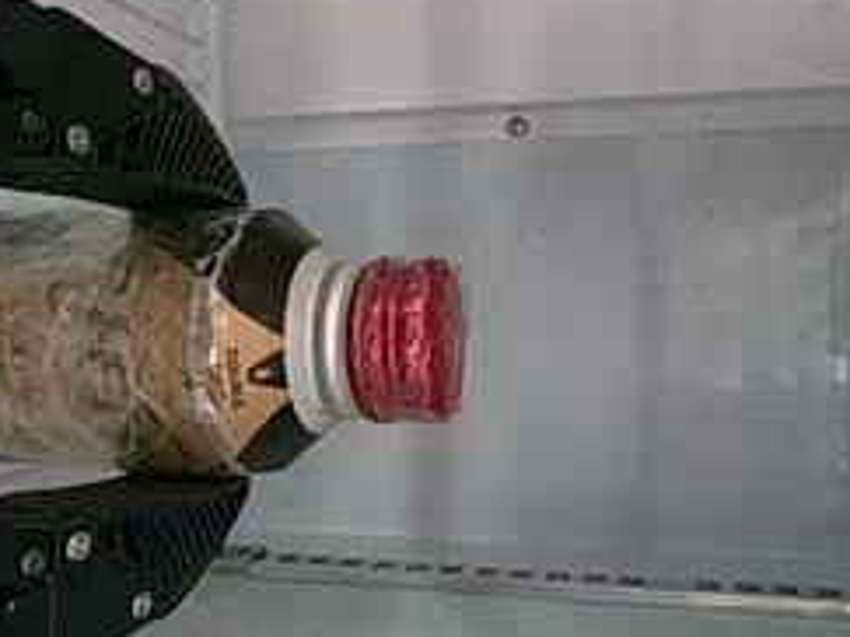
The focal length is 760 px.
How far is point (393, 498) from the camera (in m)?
0.343
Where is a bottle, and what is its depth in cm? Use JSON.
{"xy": [138, 344], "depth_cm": 16.5}
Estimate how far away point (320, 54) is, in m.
0.321
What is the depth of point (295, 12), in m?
0.321
